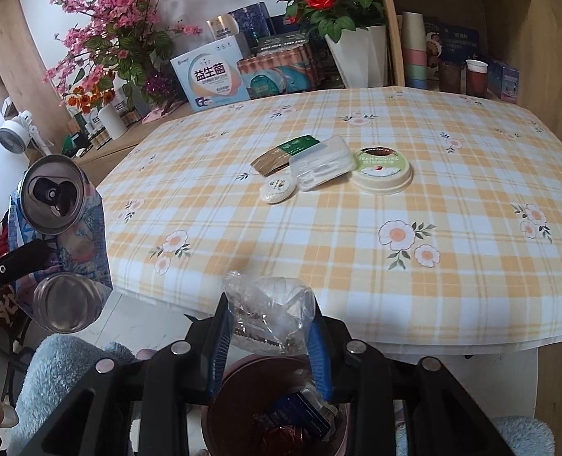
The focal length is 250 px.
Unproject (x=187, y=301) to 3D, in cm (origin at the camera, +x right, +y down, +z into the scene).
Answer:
(-10.3, 8.1, 25.8)

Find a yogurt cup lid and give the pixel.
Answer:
[382, 169]

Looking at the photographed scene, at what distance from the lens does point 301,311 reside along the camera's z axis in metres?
0.105

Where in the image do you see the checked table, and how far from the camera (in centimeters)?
[350, 242], 24.7 centimeters

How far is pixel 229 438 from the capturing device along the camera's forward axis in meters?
0.355

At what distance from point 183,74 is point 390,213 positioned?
33.11 inches

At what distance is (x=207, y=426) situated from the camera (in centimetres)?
32.1

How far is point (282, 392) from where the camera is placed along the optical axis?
49.4 centimetres

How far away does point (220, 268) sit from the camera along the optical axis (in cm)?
26.4

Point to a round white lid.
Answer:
(276, 190)

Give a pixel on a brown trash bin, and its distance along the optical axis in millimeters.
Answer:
(275, 440), 398 millimeters

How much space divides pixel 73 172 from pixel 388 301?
0.261 metres

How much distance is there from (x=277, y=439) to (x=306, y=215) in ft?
1.553

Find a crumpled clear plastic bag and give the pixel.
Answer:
[267,311]

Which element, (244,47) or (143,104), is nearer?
(244,47)

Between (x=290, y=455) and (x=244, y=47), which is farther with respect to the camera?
(x=244, y=47)

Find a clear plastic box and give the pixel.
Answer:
(320,165)

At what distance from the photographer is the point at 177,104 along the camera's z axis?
101.3cm

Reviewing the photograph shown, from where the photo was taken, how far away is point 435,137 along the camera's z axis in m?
0.339

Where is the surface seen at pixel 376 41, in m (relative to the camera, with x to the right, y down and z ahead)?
(0.244, -0.464, 0.471)

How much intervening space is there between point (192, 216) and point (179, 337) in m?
0.590

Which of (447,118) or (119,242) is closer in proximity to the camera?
(119,242)

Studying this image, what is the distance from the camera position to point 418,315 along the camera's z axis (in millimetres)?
182
